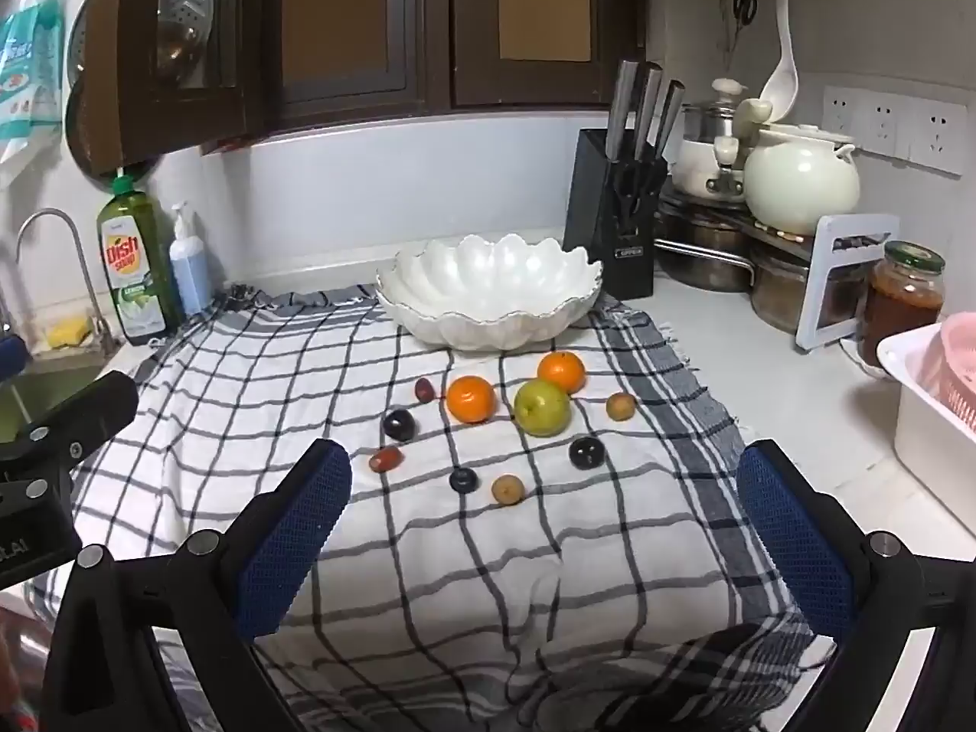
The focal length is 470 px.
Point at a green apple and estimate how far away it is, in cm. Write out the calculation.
Location: (539, 408)
Endpoints: (515, 396), (568, 422)
Apparent span = sqrt((568 - 515)**2 + (422 - 396)**2) = 59 px
Real span ~ 4.9 cm
Depth = focal length * real span / apparent span = 470 * 4.9 / 59 = 39.0 cm
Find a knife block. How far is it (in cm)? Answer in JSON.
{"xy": [612, 200], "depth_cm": 60.1}
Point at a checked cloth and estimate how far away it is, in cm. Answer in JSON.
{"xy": [624, 605], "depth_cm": 23.9}
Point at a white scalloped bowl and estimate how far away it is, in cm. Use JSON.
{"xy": [475, 294], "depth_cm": 66.1}
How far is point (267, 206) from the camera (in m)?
0.63
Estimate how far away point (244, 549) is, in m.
0.06
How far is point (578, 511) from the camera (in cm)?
31.6
